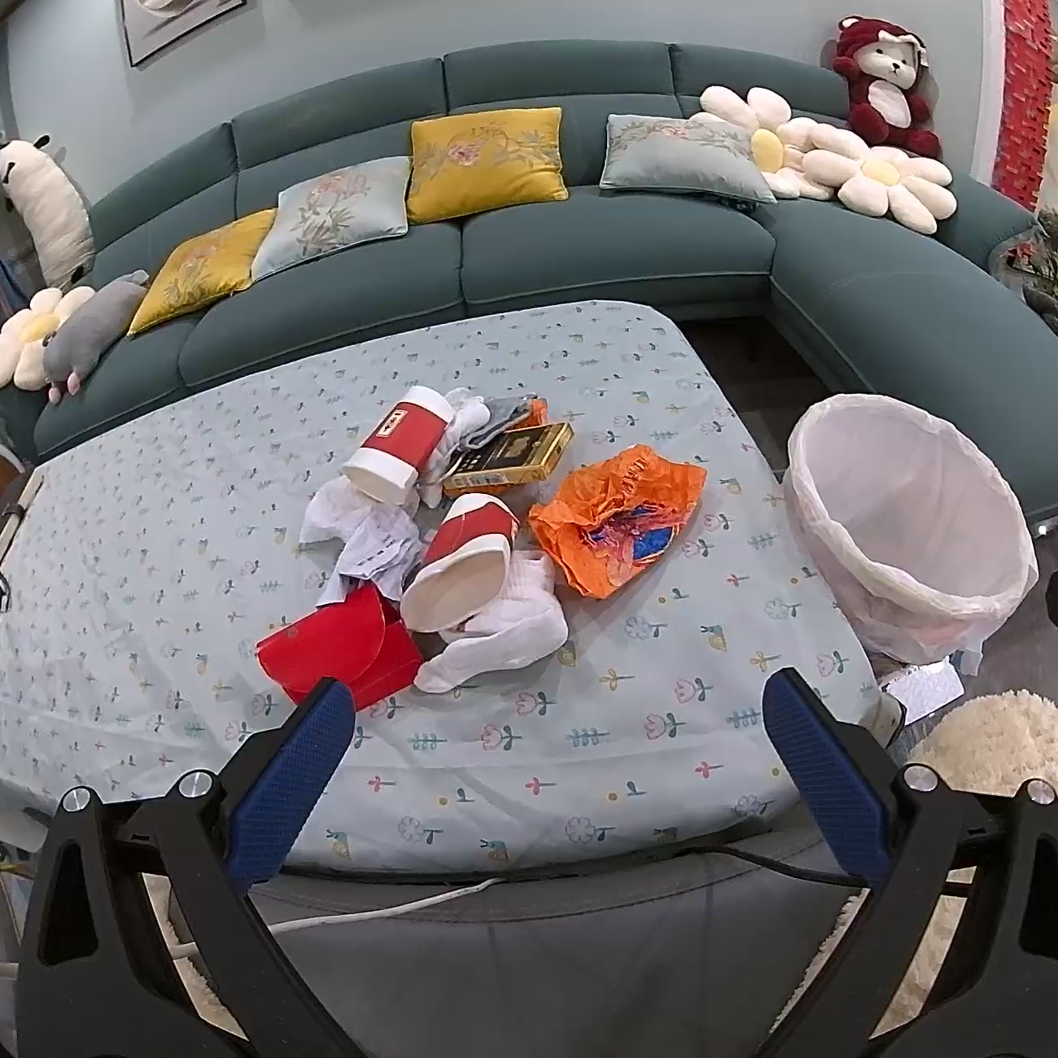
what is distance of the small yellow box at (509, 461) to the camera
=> Around 0.354 metres.
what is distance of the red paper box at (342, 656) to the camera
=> Around 0.274 metres.
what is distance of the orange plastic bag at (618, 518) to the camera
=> Around 0.363 metres.
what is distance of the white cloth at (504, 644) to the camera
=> Around 0.274 metres.
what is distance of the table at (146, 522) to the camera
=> Around 0.430 metres.
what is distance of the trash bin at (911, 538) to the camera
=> Around 0.463 metres.
